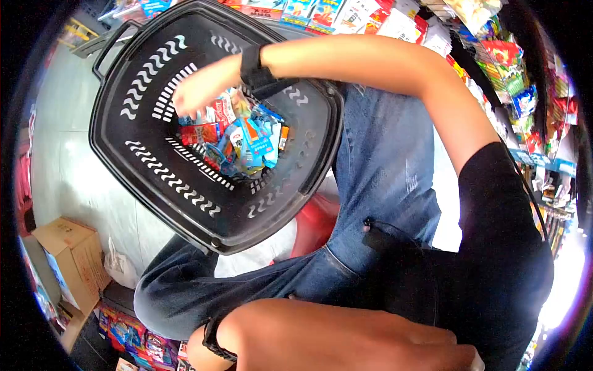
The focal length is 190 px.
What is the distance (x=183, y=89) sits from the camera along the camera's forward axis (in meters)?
0.20

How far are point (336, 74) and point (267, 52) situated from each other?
0.08 m

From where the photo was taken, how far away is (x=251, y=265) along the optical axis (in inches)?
29.23

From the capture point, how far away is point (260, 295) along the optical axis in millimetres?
251

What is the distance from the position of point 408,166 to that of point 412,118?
70mm

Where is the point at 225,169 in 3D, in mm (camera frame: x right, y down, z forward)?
(-251, -60, 571)

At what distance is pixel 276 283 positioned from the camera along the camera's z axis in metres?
0.27

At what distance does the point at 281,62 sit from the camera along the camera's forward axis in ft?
0.56

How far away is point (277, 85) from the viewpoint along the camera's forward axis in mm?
232

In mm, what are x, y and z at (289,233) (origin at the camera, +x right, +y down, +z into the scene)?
(-60, 189, 781)

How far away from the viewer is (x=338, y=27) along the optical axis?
1.399 feet

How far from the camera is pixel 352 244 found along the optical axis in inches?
11.12

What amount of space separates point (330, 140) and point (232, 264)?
675 mm

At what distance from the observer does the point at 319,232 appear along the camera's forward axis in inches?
17.96

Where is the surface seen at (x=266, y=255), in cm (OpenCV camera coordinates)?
(-15.4, 28.0, 75.3)
